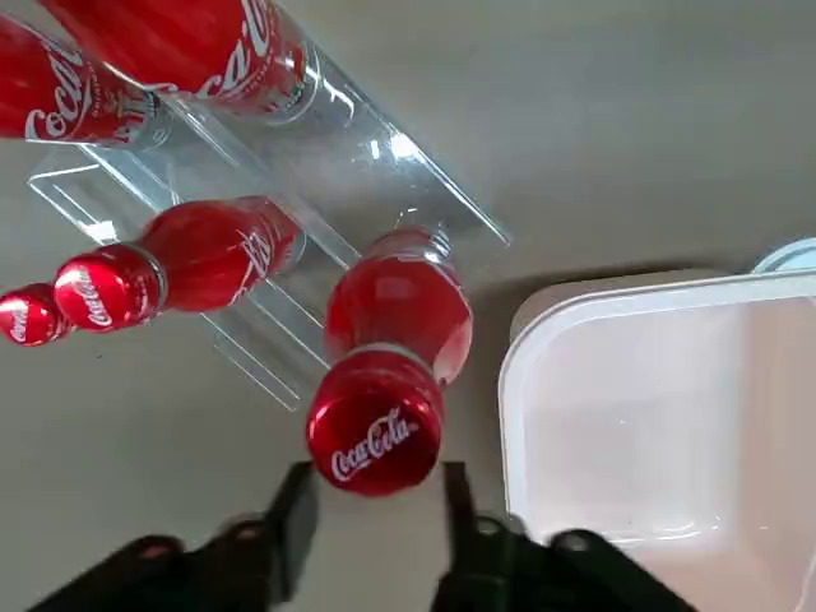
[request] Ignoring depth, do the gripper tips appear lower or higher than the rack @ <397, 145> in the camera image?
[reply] Lower.
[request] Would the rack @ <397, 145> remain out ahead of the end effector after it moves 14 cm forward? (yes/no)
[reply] Yes.
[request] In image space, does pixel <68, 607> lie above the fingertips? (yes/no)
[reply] No.
